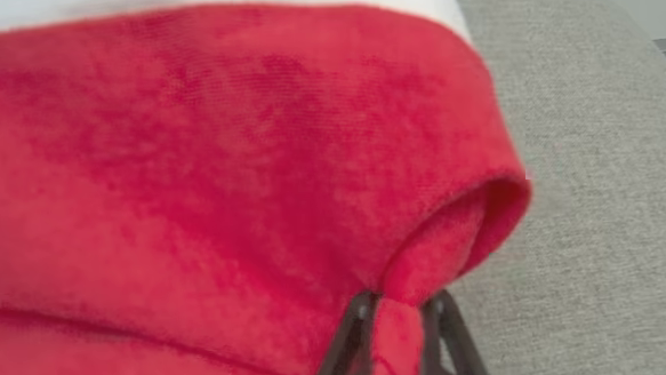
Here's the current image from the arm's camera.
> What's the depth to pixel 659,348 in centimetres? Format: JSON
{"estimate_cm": 16.7}
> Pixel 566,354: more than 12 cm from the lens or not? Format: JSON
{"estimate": true}
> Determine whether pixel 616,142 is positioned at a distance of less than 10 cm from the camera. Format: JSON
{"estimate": false}
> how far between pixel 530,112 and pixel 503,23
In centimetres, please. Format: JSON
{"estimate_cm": 4.3}
